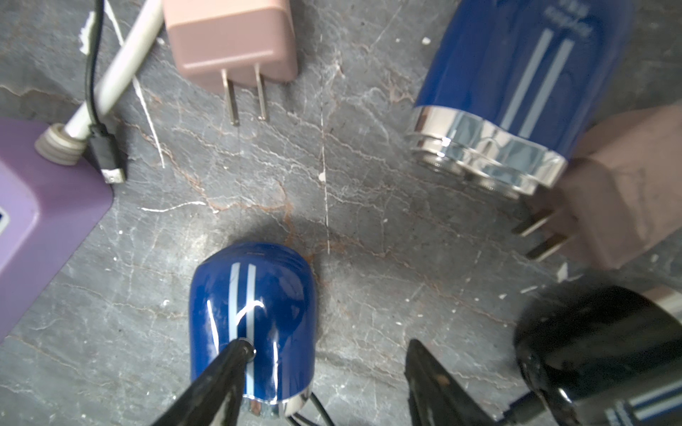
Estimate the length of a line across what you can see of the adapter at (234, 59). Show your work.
Real size: about 4.1 cm
Edges: (176, 65), (295, 53)
Apparent size = sqrt((295 - 176)^2 + (65 - 53)^2) = 120 px
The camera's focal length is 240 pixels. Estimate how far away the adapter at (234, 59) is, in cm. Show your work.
Distance = focal length * real size / apparent size = 240 * 4.1 / 120 = 8.2 cm
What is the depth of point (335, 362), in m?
0.133
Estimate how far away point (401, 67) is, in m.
0.102
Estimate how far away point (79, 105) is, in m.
0.109
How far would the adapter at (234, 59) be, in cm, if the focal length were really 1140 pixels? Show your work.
Distance = focal length * real size / apparent size = 1140 * 4.1 / 120 = 39.0 cm
